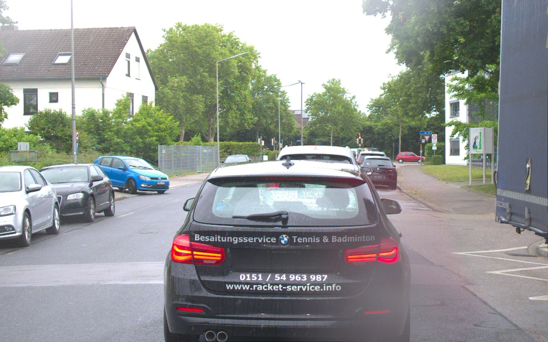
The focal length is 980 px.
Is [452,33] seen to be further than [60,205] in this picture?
Yes

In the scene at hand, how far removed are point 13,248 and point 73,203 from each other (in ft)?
18.4

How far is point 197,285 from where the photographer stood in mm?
6342

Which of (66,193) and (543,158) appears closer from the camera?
(543,158)

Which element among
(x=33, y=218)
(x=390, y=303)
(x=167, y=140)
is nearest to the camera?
(x=390, y=303)

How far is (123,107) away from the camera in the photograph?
195ft

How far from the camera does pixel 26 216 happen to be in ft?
54.2

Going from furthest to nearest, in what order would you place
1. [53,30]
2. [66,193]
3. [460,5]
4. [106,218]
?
[53,30] → [460,5] → [106,218] → [66,193]

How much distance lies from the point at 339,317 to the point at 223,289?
0.76 metres

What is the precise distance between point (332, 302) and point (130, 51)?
60.4 m

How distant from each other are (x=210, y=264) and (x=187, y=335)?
48 cm

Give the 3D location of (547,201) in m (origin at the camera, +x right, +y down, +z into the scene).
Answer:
(1.84, 0.22, 6.54)

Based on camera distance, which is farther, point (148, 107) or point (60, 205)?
point (148, 107)

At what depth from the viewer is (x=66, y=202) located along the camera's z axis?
65.6 feet

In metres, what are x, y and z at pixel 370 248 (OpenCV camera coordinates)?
(0.63, 0.52, 6.28)

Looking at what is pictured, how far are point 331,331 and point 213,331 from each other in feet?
2.47

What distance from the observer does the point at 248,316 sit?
246 inches

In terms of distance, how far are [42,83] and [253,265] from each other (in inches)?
2327

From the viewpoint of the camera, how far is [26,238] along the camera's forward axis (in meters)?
16.7

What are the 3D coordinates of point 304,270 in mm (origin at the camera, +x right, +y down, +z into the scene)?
(211, 653, 6264)

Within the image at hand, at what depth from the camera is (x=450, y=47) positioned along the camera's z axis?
35845mm

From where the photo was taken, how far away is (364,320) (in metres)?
6.10

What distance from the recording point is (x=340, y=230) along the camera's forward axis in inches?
247
